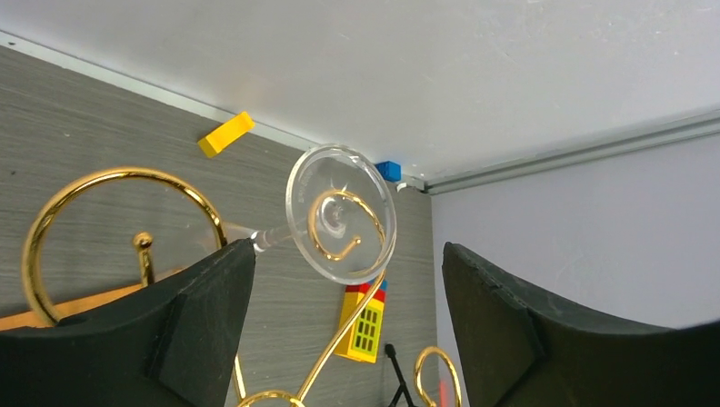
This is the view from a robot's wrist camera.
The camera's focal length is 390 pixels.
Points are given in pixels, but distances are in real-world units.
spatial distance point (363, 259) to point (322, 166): 5.1 centimeters
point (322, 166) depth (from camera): 19.1 centimeters
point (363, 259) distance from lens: 19.8 centimeters
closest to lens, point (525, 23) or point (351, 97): Point (525, 23)
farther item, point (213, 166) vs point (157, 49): Point (213, 166)
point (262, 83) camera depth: 49.4 centimeters
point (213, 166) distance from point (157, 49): 15.1 centimeters
